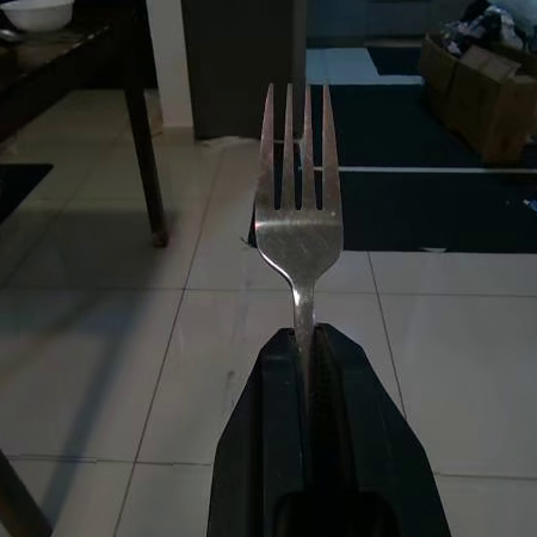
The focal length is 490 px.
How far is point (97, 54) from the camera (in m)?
0.933
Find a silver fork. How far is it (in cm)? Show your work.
Position in the image: (298, 239)
Opposite edges: (257, 244), (341, 244)
Span in pixels = 341 - 257 = 84 px
Real span ≈ 2.1 cm
Depth = focal length * real span / span in pixels = 490 * 2.1 / 84 = 12.2 cm
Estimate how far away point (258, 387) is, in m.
0.085
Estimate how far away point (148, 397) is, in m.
1.060
